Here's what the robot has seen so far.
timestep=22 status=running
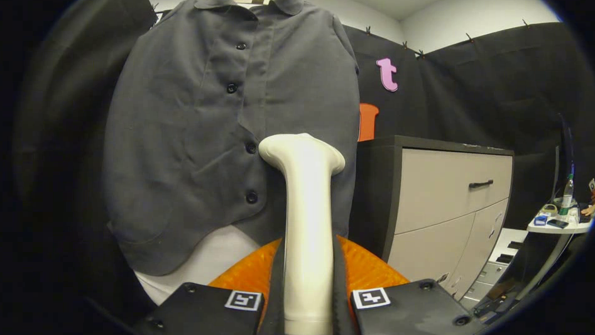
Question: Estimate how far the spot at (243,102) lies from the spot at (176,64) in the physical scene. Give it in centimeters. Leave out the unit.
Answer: 14.9

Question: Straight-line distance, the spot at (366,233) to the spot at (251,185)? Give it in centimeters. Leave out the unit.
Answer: 21.6

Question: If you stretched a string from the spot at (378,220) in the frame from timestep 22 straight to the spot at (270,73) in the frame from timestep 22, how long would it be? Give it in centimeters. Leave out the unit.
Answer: 33.3

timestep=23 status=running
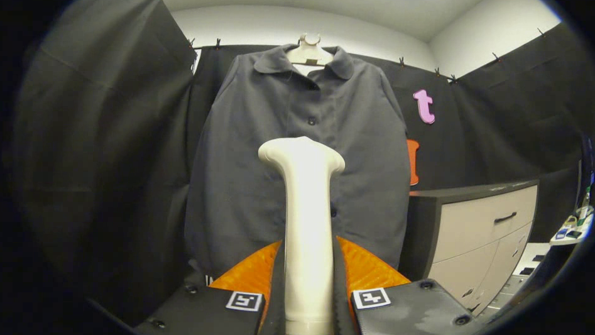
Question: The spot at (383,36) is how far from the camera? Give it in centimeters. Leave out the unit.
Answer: 189.6

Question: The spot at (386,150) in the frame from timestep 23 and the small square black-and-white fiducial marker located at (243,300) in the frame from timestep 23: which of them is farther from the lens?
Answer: spot at (386,150) in the frame from timestep 23

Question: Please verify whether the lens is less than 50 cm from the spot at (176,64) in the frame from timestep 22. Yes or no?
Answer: yes

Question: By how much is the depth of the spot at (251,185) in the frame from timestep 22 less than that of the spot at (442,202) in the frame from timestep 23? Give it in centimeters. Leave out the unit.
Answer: 4.9

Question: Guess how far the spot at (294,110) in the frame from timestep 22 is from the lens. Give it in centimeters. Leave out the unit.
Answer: 31.4

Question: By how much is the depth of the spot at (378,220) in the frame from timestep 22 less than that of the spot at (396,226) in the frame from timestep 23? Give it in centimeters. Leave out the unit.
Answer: 5.8

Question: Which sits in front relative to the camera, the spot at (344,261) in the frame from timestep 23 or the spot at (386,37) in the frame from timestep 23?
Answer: spot at (344,261) in the frame from timestep 23

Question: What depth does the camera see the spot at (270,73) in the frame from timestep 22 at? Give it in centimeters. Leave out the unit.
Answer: 30.9

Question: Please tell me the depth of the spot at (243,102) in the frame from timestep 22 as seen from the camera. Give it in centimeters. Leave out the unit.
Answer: 29.0

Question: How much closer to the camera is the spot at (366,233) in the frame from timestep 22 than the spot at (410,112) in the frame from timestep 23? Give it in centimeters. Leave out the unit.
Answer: 86.5

